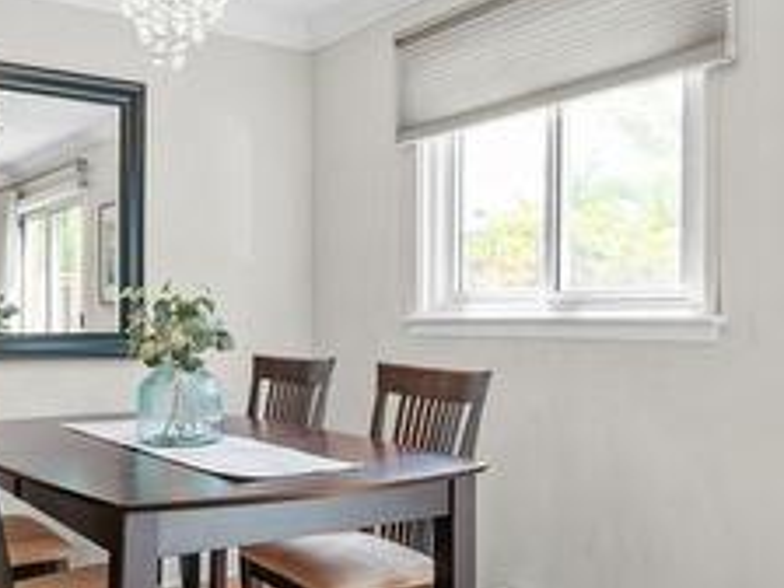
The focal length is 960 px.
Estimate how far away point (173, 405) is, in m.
2.574
